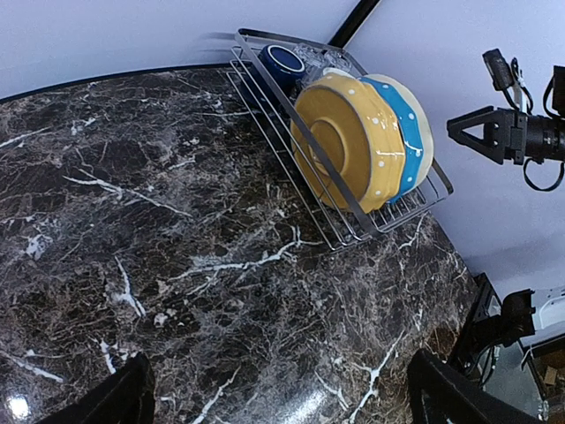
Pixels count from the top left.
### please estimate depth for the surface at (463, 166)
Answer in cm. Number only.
62.5

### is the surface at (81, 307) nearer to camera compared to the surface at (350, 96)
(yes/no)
Yes.

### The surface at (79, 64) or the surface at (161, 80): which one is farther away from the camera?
surface at (161, 80)

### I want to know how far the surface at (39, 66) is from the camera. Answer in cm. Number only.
32.3

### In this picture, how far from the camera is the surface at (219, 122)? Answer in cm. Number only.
47.1

